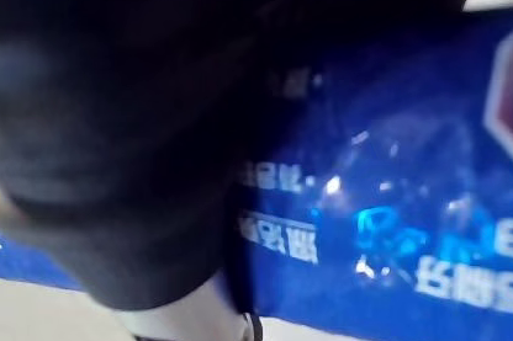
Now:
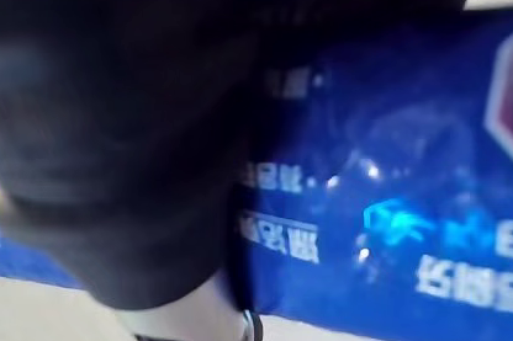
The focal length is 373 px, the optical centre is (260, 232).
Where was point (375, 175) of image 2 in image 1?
moved
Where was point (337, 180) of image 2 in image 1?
moved
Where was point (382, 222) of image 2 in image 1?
moved
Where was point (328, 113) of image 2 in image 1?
on the gripper
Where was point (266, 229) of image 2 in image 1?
moved
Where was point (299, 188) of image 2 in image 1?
moved
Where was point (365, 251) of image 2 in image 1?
moved
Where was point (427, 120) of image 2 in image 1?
on the gripper
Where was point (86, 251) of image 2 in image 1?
on the gripper
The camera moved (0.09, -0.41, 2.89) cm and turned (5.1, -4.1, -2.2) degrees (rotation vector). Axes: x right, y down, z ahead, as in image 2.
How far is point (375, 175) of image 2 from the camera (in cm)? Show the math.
Match in image 1: it moved, so can't triangulate
Depth by eye ≈ 6.3 cm
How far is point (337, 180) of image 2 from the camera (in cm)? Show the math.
Match in image 1: it moved, so can't triangulate
Depth by eye ≈ 6.6 cm
